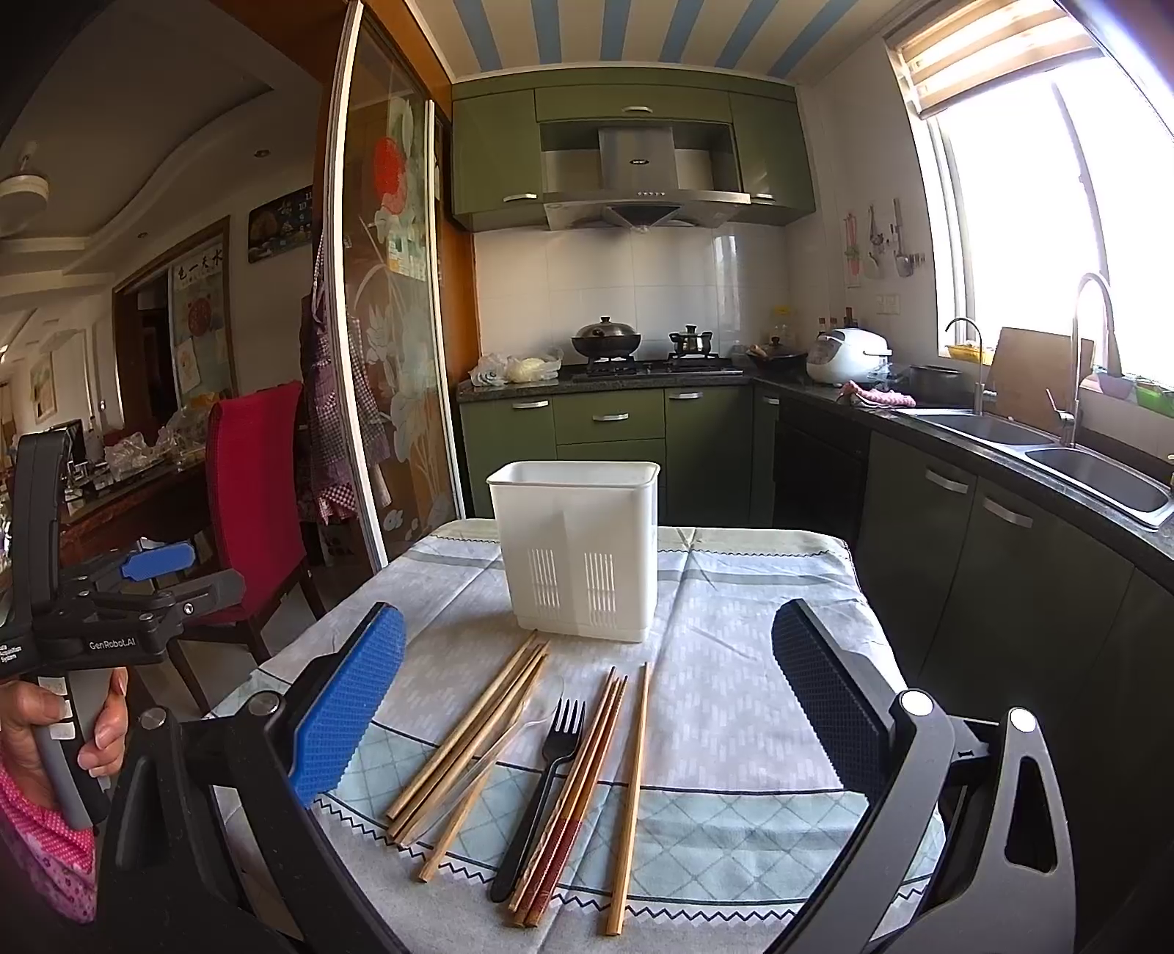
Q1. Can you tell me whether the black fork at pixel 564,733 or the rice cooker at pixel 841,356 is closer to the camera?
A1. the black fork

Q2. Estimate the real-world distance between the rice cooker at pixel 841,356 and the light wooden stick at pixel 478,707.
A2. around 156.7 cm

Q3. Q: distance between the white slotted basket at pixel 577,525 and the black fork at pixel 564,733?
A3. around 16.7 cm

